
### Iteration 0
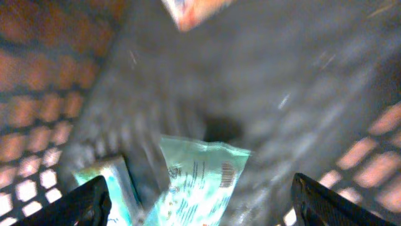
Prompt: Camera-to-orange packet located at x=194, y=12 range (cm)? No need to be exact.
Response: I'd say 19 centimeters.

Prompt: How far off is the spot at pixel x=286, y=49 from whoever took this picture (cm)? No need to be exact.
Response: Roughly 18 centimeters.

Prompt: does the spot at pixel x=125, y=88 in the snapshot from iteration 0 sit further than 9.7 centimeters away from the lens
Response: yes


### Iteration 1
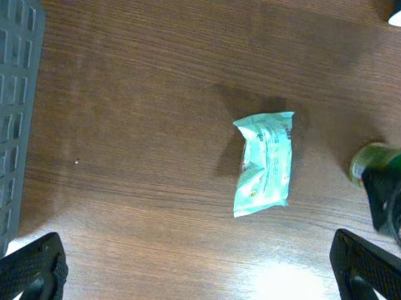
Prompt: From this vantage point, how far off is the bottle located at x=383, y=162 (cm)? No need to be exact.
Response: Somewhere near 29 centimeters.


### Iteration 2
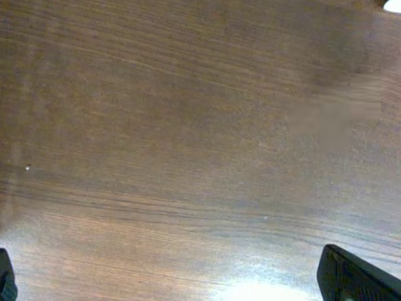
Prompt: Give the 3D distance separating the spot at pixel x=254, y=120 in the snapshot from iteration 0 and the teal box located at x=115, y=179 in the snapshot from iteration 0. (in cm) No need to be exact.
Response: approx 15 centimeters

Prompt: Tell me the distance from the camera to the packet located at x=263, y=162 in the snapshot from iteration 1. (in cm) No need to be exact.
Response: It's about 31 centimeters away.

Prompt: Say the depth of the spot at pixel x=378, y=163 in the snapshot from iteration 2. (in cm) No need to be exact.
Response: It's roughly 38 centimeters from the lens.

